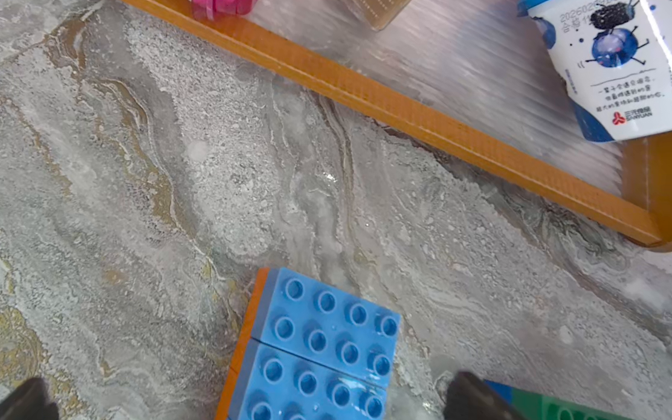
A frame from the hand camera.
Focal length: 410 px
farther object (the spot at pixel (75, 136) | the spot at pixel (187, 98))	the spot at pixel (187, 98)
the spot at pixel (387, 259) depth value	25.7 cm
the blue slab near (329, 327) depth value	19.3 cm
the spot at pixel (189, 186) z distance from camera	21.0 cm
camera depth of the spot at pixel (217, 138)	22.0 cm
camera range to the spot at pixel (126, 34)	20.4 cm
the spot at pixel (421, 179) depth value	27.7 cm
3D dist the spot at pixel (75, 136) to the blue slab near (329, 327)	15.4 cm
